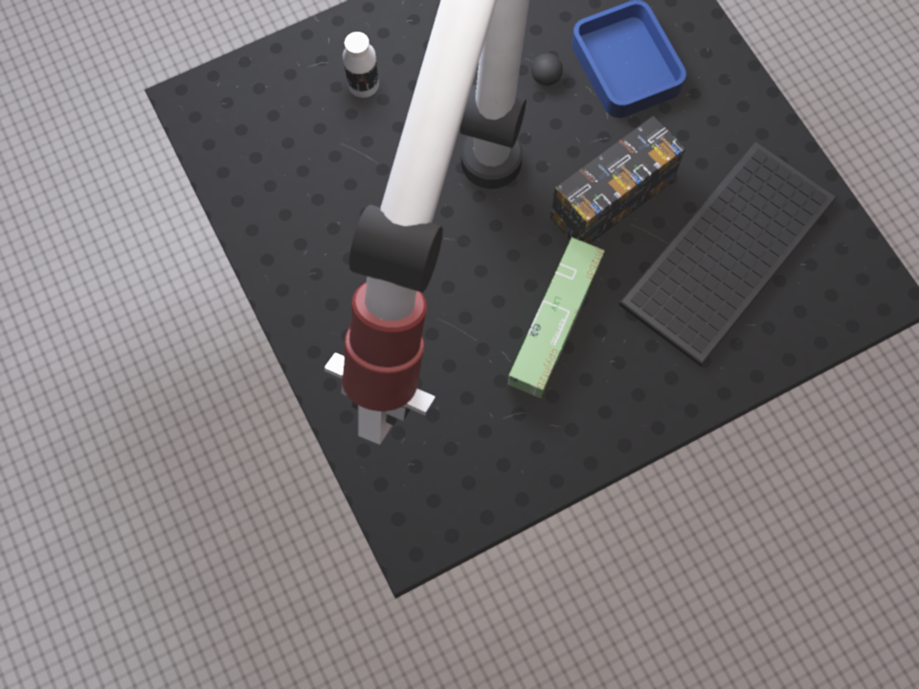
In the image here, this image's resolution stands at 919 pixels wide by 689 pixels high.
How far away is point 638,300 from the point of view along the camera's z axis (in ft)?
4.648

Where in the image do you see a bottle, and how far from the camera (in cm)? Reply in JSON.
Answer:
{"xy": [360, 65], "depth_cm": 146.5}

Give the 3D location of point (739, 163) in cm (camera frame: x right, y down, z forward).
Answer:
(37.3, -24.2, 148.2)

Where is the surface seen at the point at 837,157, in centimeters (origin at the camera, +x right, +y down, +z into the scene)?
(78.6, -38.9, 231.6)

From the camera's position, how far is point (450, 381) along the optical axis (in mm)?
1402

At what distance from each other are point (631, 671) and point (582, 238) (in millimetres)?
928

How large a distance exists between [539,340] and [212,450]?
96.2 cm

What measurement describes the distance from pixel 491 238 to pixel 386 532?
0.408 metres

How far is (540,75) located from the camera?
1.506m

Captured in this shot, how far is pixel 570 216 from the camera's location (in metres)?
1.409

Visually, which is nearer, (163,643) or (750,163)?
(750,163)

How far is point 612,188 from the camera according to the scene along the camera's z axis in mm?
1386

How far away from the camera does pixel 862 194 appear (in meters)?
2.288

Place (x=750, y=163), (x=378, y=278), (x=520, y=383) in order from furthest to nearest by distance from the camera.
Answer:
1. (x=750, y=163)
2. (x=520, y=383)
3. (x=378, y=278)

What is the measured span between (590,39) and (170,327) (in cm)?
107.0

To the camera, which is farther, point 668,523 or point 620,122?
point 668,523

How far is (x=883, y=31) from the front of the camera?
2.414m

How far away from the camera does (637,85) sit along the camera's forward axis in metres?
1.534
